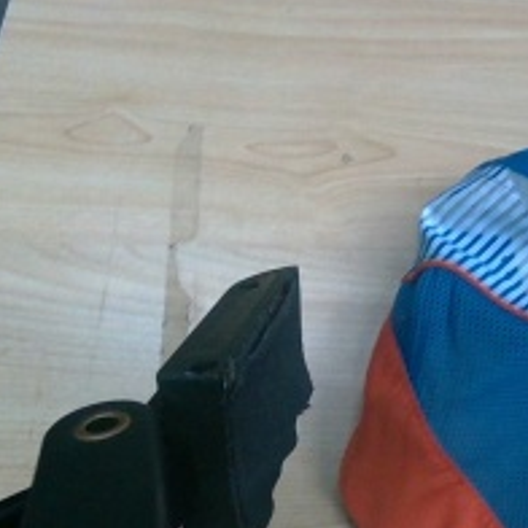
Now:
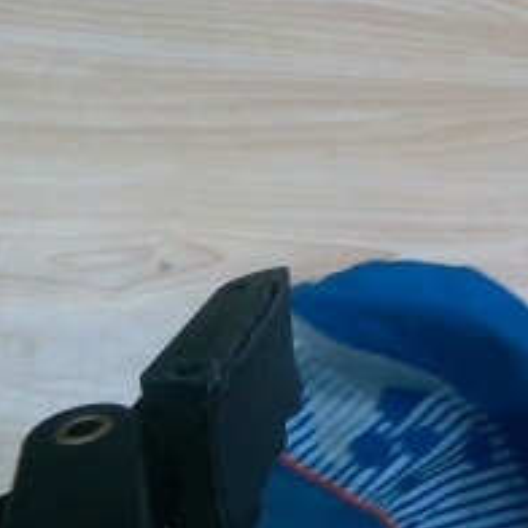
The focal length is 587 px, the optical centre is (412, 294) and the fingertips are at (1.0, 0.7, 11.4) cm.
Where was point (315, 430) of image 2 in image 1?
[523, 280]
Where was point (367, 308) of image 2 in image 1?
out of view
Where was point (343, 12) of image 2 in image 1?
out of view
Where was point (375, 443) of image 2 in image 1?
out of view
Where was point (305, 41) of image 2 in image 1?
out of view
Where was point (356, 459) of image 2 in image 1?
out of view
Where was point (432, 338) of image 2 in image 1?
out of view
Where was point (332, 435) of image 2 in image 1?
out of view
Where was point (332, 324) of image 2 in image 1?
out of view
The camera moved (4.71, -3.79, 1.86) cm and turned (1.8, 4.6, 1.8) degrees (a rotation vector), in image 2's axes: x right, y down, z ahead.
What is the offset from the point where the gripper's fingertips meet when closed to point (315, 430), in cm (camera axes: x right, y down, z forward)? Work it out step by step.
Match in image 1: (523, 280)
Lens distortion: small
Corrected for the turn = (523, 280) rotated by (-1.8, -4.6, -1.8) degrees = (475, 296)
Parallax in x = 475 - 315 = 160 px
Pixels from centre = 475 - 412 = 63 px
Depth = (focal length * move right - pixels from centre * move ahead) / parallax = (587 * 4.71 - 63 * 1.86) / 160 = (2764.77 - 117.18) / 160 = 2647.59 / 160 = 16.5 cm
Right of the camera = (x - centre x) * depth / focal length = (315 - 412) * 16.5 / 587 = -2.7 cm
Down from the camera = (y - centre y) * depth / focal length = (430 - 294) * 16.5 / 587 = 3.8 cm
Offset = (right, down, depth) - fingertips = (-2.7, 3.8, 16.5) - (1.0, 0.7, 11.4) = (-3.7, 3.1, 5.1) cm
Between the fingers? no
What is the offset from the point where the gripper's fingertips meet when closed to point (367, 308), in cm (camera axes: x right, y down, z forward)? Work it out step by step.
Match in image 1: out of view, so can't triangulate
Depth: about 15.0 cm
Right of the camera = (x - centre x) * depth / focal length = (367 - 412) * 15.0 / 587 = -1.1 cm
Down from the camera = (y - centre y) * depth / focal length = (308 - 294) * 15.0 / 587 = 0.4 cm
Offset = (right, down, depth) - fingertips = (-1.1, 0.4, 15.0) - (1.0, 0.7, 11.4) = (-2.1, -0.3, 3.6) cm
Between the fingers? no
